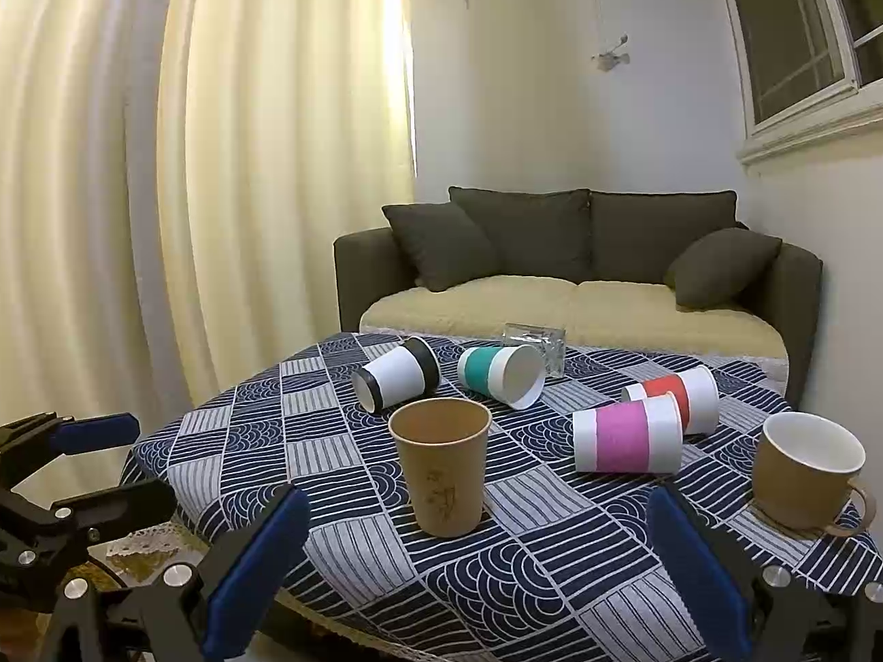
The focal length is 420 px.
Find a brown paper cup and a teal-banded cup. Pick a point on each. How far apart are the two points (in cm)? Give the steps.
Brown paper cup: at (436, 464), depth ≈ 26.2 cm
Teal-banded cup: at (507, 375), depth ≈ 46.4 cm
Difference in the image plane ≈ 8.3 cm
Depth difference = 46.4 - 26.2 = 20.2 cm
Straight-line distance = √(difference in the image plane² + depth difference²) = √(8.3² + 20.2²) = 21.8 cm
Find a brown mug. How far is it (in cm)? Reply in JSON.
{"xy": [794, 498], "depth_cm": 23.5}
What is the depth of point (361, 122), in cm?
143.1
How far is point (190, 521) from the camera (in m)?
0.352
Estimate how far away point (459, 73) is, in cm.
146.4
